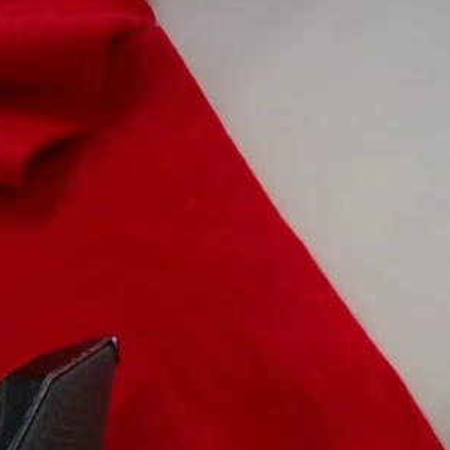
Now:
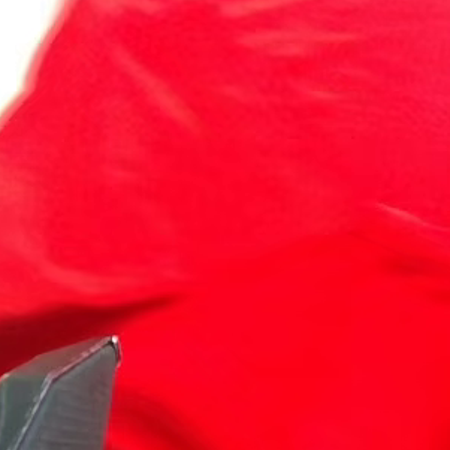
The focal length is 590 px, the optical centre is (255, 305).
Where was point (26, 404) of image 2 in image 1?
on the gripper
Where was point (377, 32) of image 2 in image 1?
out of view
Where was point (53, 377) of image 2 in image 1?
on the gripper
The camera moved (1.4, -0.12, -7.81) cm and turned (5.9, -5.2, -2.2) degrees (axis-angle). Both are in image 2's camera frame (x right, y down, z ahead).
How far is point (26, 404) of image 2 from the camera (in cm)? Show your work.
In image 1: it moves with the camera, so can't triangulate
Estimated depth ≈ 6.9 cm
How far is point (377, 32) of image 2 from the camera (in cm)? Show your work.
In image 1: out of view, so can't triangulate
Estimated depth ≈ 28.2 cm
